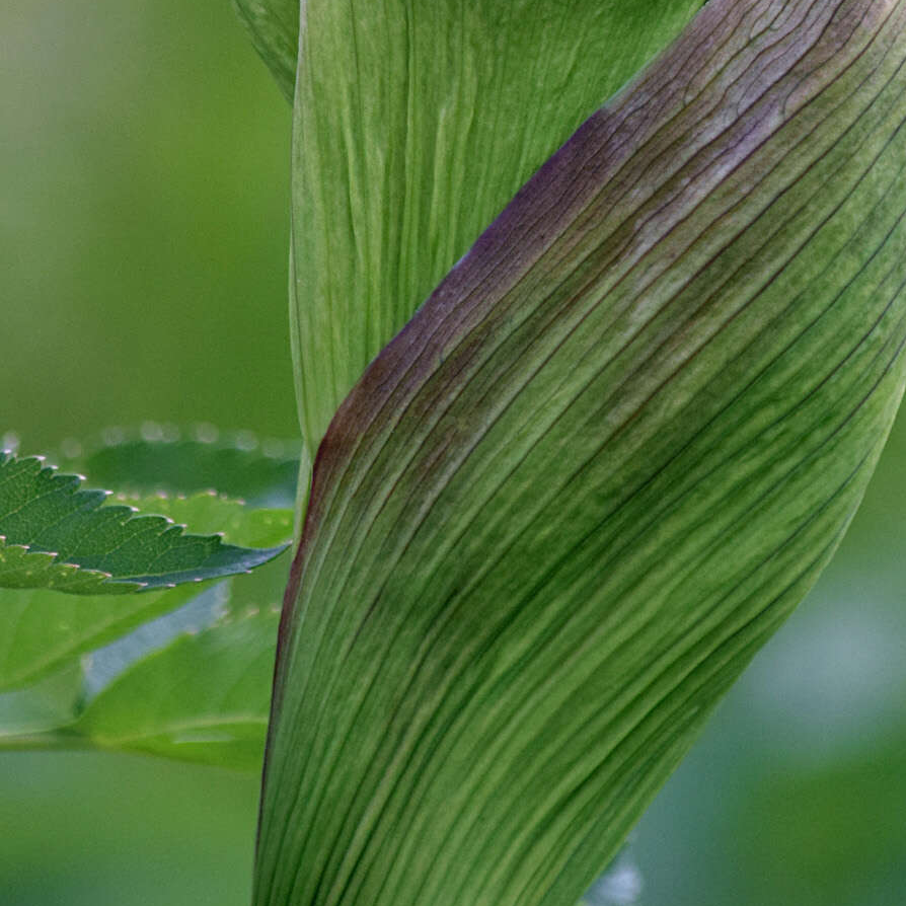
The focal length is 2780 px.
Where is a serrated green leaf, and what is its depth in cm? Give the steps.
Position in the image: (196, 466)
Edges: (79, 458), (300, 471)
Apparent span = √((300 − 79)² + (471 − 458)²) = 221 px
Physical span ≈ 1.9 cm
Distance = focal length × physical span / apparent span = 2780 × 1.9 / 221 = 23.9 cm
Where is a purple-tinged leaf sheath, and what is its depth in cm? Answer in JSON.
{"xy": [606, 458], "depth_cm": 20.5}
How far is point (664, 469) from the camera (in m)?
0.207
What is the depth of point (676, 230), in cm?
20.7
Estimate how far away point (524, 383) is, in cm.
20.5
